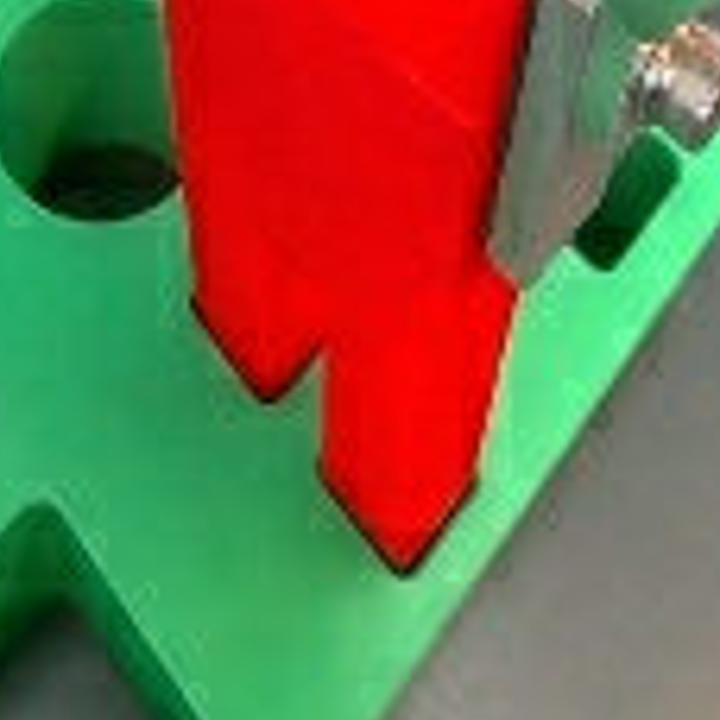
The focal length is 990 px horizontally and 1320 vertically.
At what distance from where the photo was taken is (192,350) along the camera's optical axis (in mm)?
212

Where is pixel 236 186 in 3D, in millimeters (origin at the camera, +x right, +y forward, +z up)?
(-21, 168, 22)

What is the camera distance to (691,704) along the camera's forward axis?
0.258m

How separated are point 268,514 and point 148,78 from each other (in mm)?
108

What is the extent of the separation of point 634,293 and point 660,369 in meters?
0.059

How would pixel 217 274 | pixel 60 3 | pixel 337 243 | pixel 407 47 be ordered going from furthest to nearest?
1. pixel 60 3
2. pixel 217 274
3. pixel 337 243
4. pixel 407 47

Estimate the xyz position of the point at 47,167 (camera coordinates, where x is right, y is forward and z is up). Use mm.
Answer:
(-89, 274, 41)

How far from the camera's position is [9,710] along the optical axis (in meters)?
0.228

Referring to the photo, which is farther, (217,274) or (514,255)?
(217,274)

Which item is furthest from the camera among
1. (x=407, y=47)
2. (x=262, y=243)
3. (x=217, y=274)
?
(x=217, y=274)

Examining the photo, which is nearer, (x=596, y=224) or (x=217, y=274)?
(x=217, y=274)

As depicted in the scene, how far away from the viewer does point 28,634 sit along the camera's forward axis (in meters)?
0.234

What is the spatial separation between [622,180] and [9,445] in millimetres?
167

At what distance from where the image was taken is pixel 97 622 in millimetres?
222

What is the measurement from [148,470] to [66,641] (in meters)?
0.055

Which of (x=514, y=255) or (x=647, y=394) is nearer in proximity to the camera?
(x=514, y=255)

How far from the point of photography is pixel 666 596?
0.267 m

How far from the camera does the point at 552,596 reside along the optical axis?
0.262 meters

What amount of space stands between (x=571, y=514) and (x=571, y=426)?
0.053 metres

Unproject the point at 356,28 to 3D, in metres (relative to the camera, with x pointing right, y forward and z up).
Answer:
(0.000, 0.122, 0.031)

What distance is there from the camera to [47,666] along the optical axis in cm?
23.3

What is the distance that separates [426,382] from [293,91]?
4.0 cm

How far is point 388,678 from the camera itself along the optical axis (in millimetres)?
195
